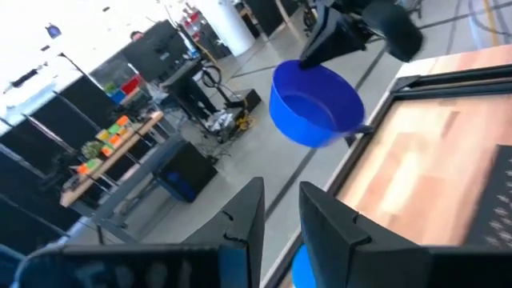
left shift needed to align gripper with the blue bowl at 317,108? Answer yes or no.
No.
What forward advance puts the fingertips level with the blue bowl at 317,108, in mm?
Looks like 256 millimeters.
